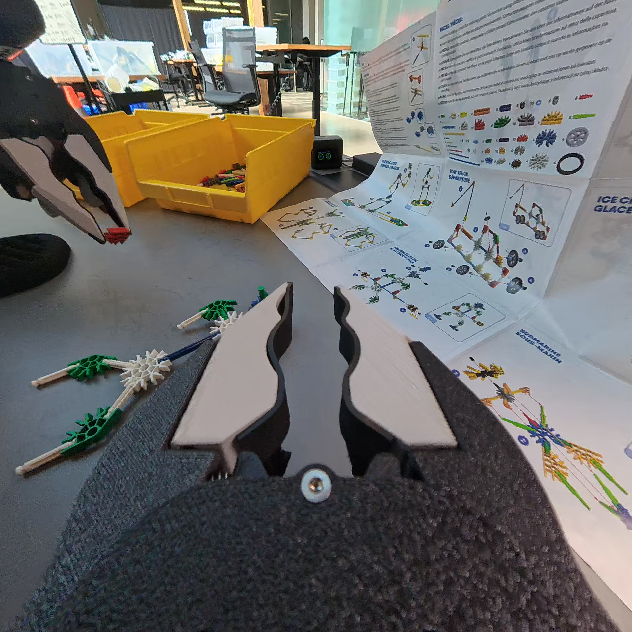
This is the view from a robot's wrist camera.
Measured from the camera, the closer of the point at (523, 360) and the point at (13, 574) is the point at (13, 574).
Measured from the camera, the closer of the point at (479, 84) and the point at (571, 490) is the point at (571, 490).
Measured from the camera, the closer of the point at (617, 4) and the point at (515, 333) is the point at (617, 4).
Relative to the camera, the point at (475, 465) sits at a depth of 5.9 cm.
The distance from the point at (523, 360) to the point at (479, 84) is 26.9 cm.
As the crow flies, the point at (515, 333) to the point at (571, 490) is 13.6 cm.
distance from the point at (617, 4) to the point at (13, 574) is roughly 48.3 cm
